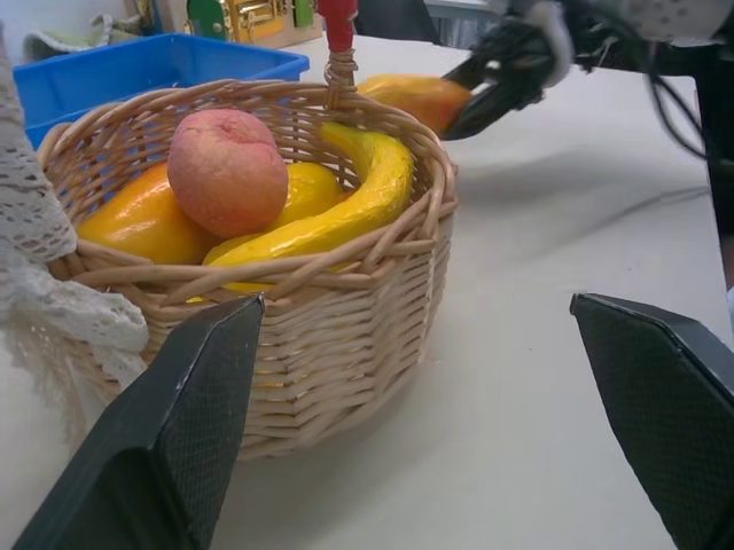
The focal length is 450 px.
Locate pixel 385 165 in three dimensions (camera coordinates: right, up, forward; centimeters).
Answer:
(1.0, 5.8, 23.3)

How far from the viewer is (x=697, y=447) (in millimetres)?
64

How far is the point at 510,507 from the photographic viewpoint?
0.187 metres

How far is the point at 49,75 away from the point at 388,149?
49.8 centimetres

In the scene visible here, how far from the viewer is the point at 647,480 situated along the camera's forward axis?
7.5 cm

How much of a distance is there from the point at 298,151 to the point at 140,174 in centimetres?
10.0

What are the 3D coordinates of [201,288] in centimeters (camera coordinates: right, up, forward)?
(-5.1, -0.3, 13.8)

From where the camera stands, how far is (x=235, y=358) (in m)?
0.084

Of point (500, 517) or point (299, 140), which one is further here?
point (299, 140)

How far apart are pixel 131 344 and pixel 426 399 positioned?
0.139m

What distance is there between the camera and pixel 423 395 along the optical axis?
0.226m

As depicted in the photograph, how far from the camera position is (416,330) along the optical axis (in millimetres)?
210

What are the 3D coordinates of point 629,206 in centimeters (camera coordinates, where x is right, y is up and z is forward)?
(22.1, 5.9, 37.7)

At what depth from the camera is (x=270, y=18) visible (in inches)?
27.88

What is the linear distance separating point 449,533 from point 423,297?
0.314 ft

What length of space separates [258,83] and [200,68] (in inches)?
15.86

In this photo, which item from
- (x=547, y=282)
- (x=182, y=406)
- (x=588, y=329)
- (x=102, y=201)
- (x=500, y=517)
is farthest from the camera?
(x=547, y=282)

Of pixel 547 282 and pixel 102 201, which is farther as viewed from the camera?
pixel 547 282

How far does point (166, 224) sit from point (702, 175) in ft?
1.511

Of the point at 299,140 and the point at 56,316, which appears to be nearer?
the point at 56,316

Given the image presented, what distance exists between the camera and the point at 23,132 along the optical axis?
126 millimetres

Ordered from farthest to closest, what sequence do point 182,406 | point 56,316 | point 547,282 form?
point 547,282 > point 56,316 > point 182,406

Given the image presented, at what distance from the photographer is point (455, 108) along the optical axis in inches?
12.89
